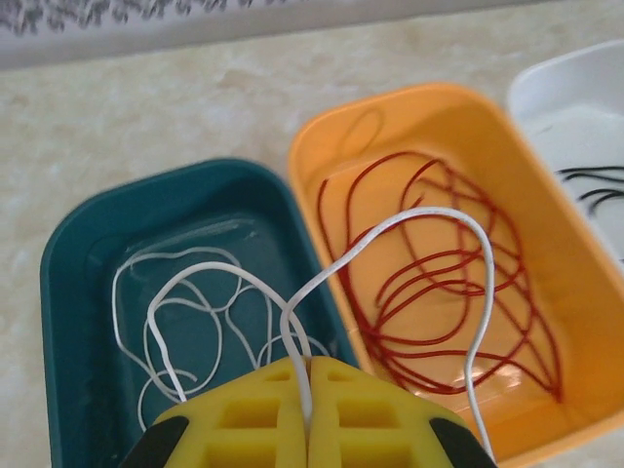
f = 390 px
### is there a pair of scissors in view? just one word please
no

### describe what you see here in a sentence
a yellow gripper holds a white cable above a marbled surface with a teal bin of white cables, an orange bin of red cables and part of a white bin with black cables.

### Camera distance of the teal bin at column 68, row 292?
I'd estimate 0.244m.

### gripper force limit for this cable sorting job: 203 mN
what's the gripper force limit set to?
203 mN

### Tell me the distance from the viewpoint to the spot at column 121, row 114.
Close to 0.364m.

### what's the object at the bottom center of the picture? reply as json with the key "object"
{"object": "yellow gripper"}

